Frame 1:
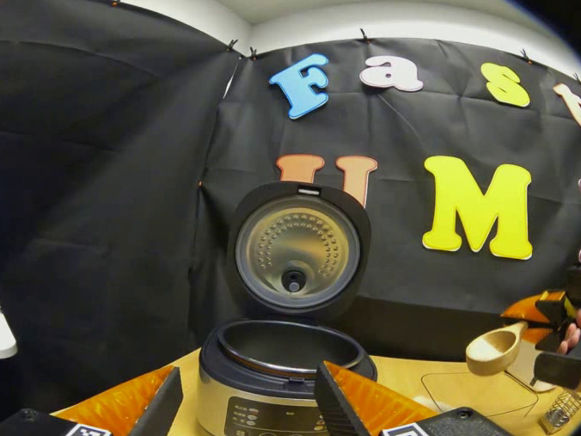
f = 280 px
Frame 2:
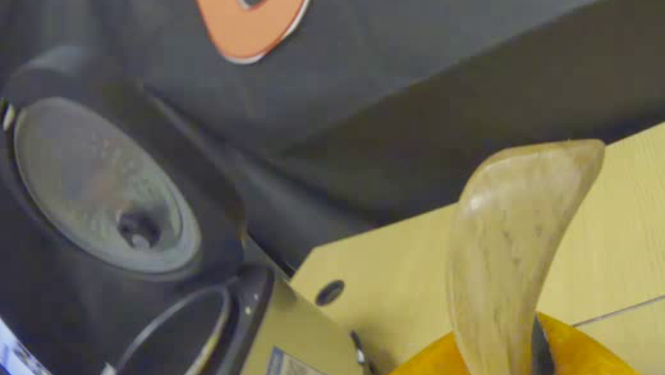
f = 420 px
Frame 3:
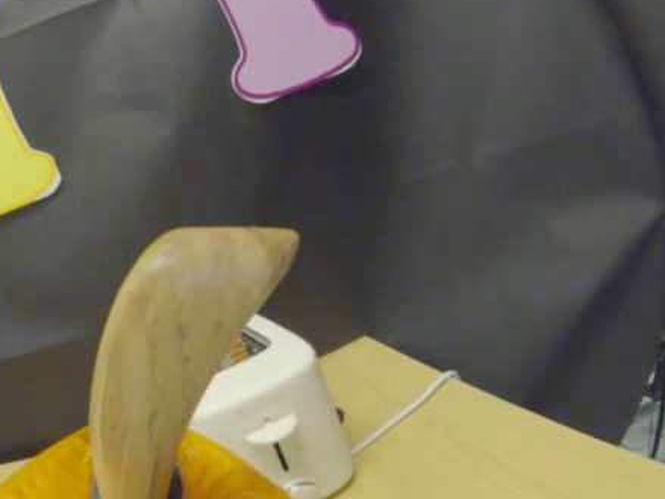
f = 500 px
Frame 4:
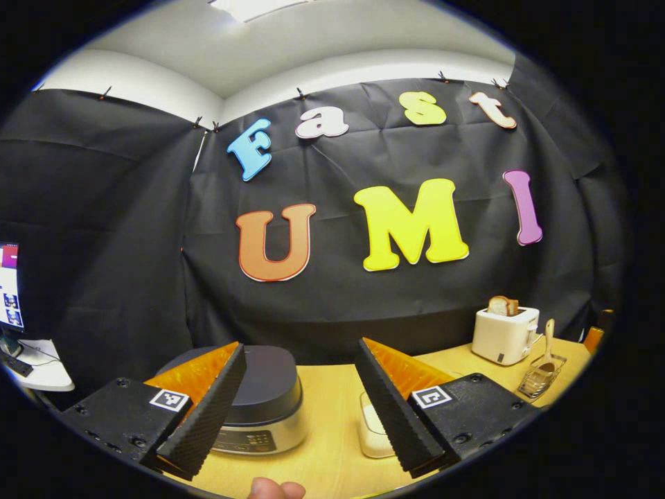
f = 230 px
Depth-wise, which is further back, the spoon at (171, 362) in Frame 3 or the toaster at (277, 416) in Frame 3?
toaster
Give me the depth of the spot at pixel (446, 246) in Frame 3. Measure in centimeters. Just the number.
61.3
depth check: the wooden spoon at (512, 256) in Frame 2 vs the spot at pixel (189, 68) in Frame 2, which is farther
spot at pixel (189, 68) in Frame 2
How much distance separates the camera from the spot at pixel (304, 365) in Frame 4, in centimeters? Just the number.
65.9
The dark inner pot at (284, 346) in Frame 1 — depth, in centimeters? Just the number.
37.9
